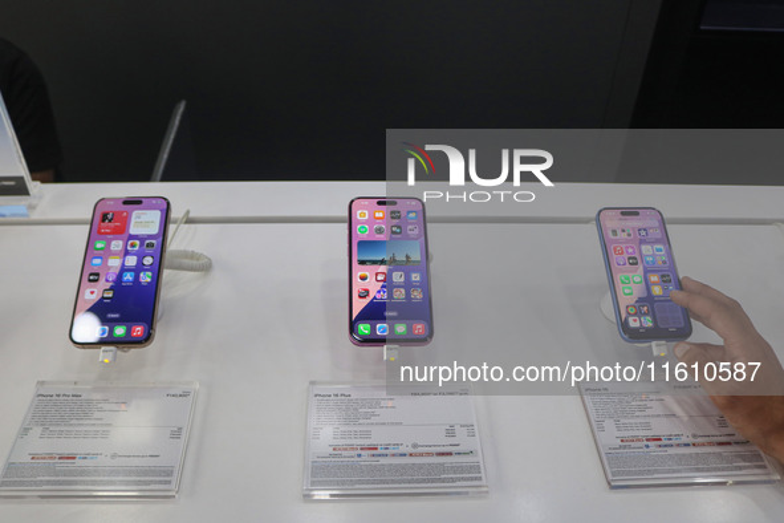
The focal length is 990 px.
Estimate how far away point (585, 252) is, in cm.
112.5
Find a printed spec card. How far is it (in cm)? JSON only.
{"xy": [667, 437], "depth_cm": 95.4}
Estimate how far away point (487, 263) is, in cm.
110.8
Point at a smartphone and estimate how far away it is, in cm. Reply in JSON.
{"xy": [121, 274], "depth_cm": 100.6}
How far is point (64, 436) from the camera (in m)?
0.940
